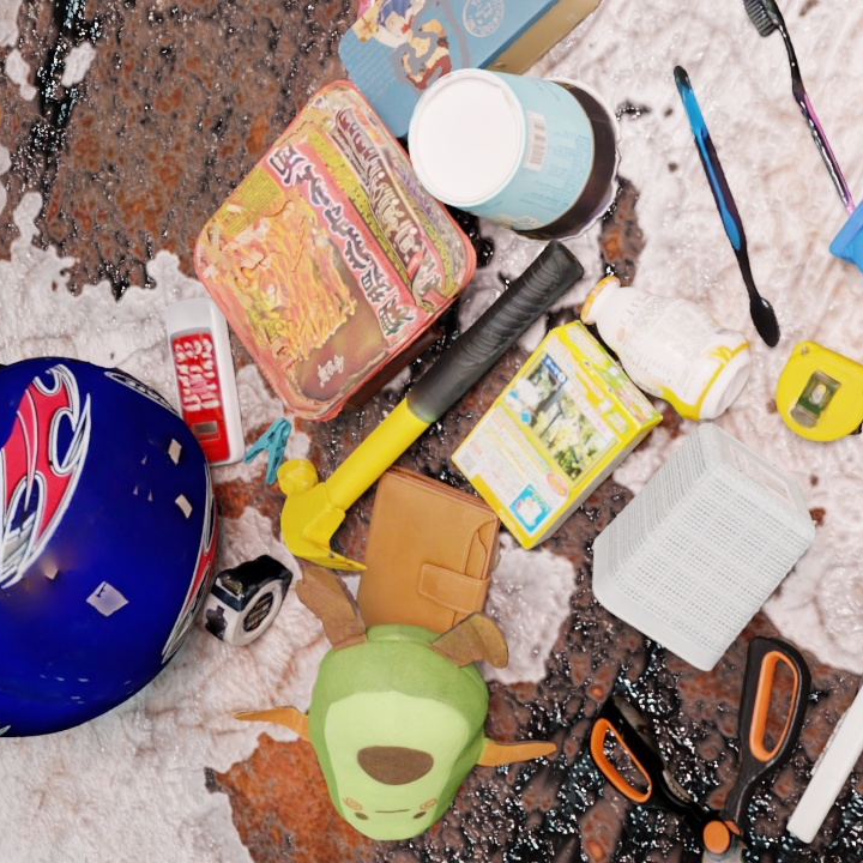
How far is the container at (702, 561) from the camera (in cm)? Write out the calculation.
Endpoints: (767, 462), (634, 627)
True size ~ 12.9 cm
Apparent size = sqrt((767 - 634)**2 + (627 - 462)**2) = 212 px
Focal length ~ 1100 px
Distance from the camera = focal length * true size / apparent size = 1100 * 12.9 / 212 = 66.9 cm
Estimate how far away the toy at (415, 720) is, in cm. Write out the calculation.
Endpoints: (307, 567), (513, 763)
True size ~ 19.9 cm
Apparent size = sqrt((513 - 307)**2 + (763 - 567)**2) = 284 px
Distance from the camera = focal length * true size / apparent size = 1100 * 19.9 / 284 = 77.1 cm
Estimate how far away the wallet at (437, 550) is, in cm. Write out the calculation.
Endpoints: (399, 468), (368, 626)
True size ~ 11.9 cm
Apparent size = sqrt((399 - 368)**2 + (626 - 468)**2) = 161 px
Distance from the camera = focal length * true size / apparent size = 1100 * 11.9 / 161 = 81.3 cm
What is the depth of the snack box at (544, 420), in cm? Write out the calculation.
Endpoints: (618, 362), (484, 501)
True size ~ 12.8 cm
Apparent size = sqrt((618 - 484)**2 + (501 - 362)**2) = 193 px
Distance from the camera = focal length * true size / apparent size = 1100 * 12.8 / 193 = 73.0 cm
